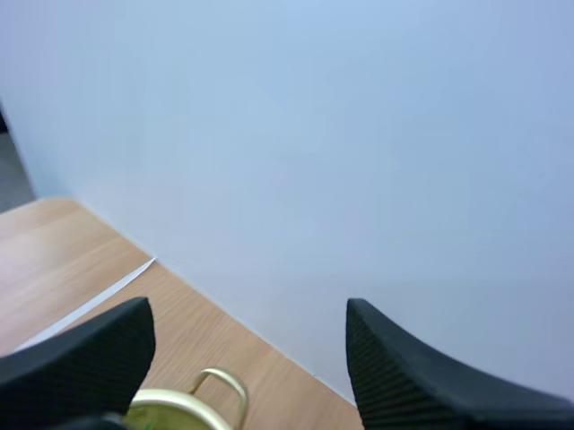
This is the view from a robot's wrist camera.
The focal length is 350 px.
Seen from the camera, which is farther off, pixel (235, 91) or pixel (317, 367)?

Pixel (317, 367).

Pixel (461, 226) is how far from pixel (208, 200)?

24.0 centimetres.

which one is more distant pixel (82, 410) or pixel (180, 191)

Pixel (180, 191).

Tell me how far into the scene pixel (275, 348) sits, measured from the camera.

42.3 centimetres.

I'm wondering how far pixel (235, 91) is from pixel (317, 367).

30.6 centimetres.

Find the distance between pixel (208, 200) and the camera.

36.2 centimetres.

